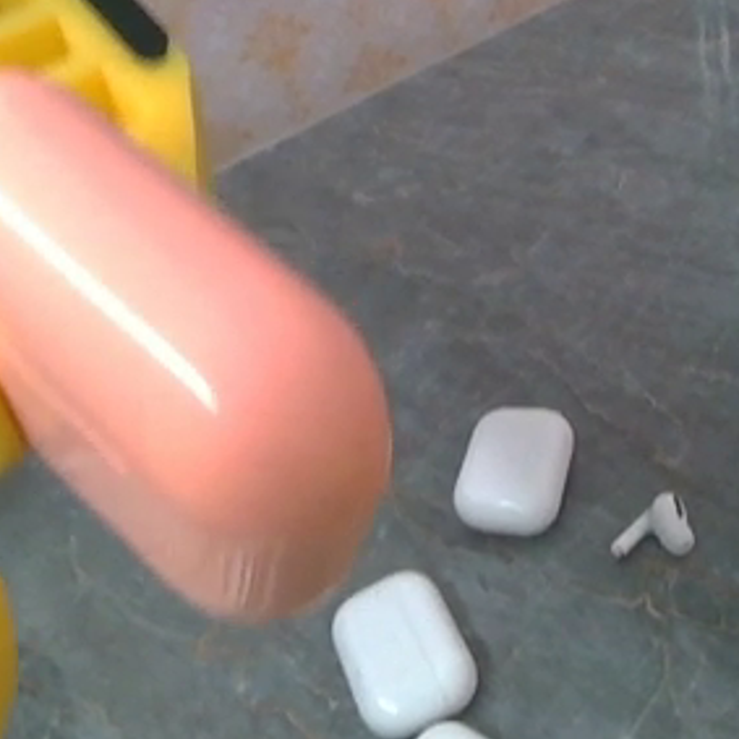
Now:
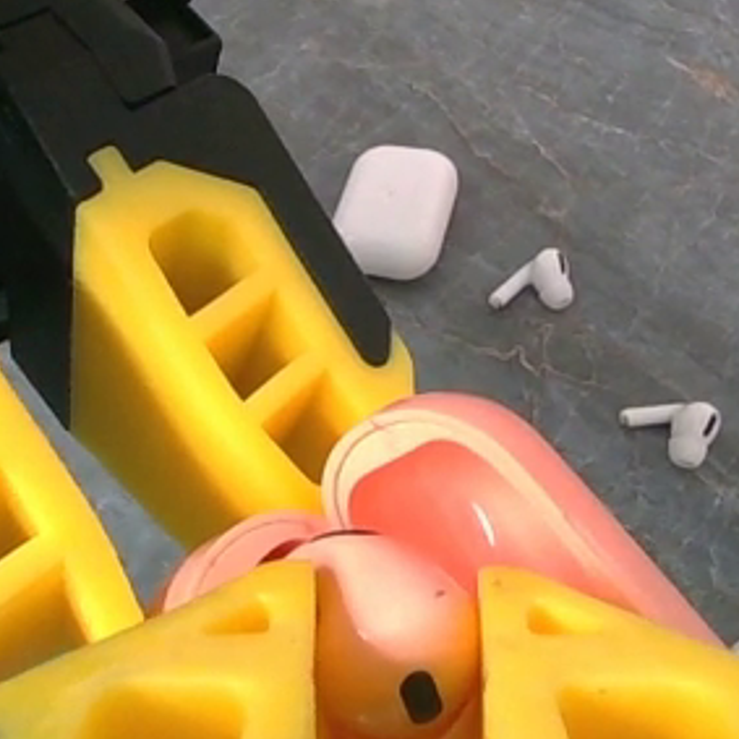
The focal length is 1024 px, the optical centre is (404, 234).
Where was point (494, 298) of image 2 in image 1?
[616, 547]
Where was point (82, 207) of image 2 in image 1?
moved
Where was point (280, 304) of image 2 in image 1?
moved
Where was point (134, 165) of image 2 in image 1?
moved
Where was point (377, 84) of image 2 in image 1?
[494, 354]
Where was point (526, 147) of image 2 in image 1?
[638, 400]
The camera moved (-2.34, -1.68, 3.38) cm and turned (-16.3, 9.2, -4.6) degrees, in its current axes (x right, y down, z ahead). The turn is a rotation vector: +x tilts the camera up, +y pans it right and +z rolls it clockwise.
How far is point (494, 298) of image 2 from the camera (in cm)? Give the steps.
Same point in image 1: (616, 547)
Lens distortion: small
Corrected for the turn = (616, 547) rotated by (16.3, -9.2, 4.6) degrees = (429, 252)
Parallax in x = 429 - 494 = -65 px
Pixels from centre = 429 - 404 = 25 px
Depth = (focal length · move right - pixels from centre · move ahead) / parallax = (1024 · (-2.34) - 25 · 3.38) / (-65) = (-2396.16 - 84.5) / (-65) = -2480.66 / (-65) = 38.2 cm
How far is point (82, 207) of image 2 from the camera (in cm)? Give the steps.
Same point in image 1: it moved, so can't triangulate
Depth ≈ 10.7 cm
